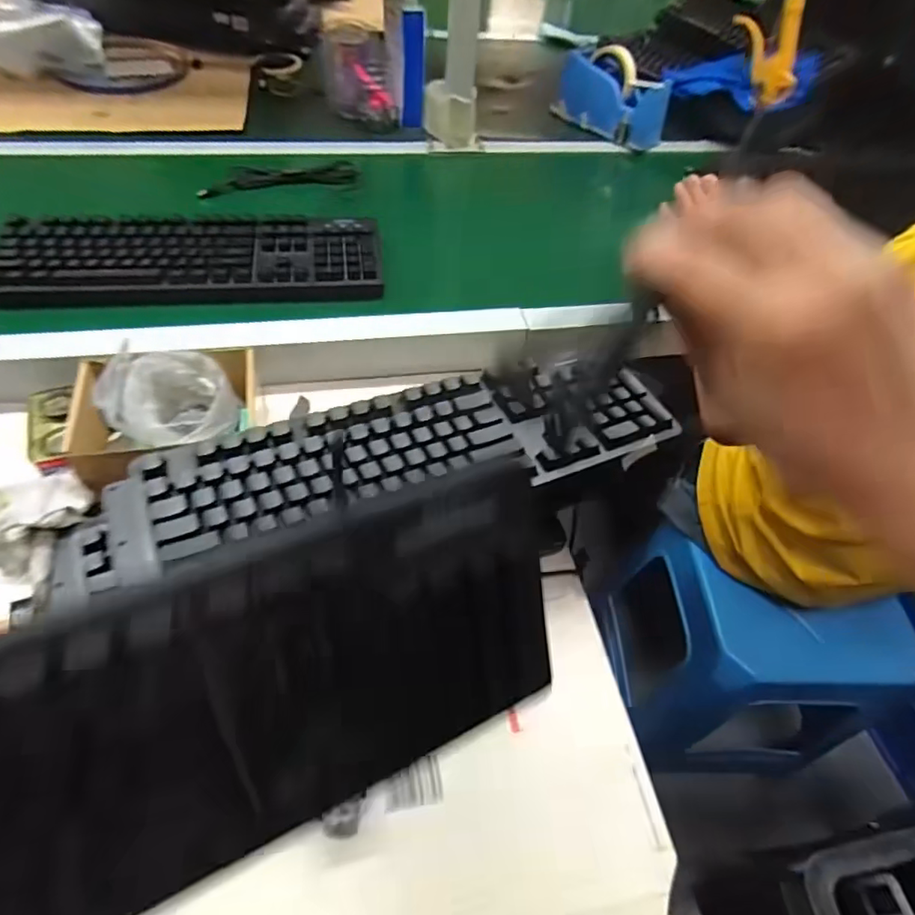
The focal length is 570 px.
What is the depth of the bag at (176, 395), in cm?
55.4
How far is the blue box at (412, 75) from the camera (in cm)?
91.0
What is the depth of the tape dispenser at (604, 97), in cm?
99.0
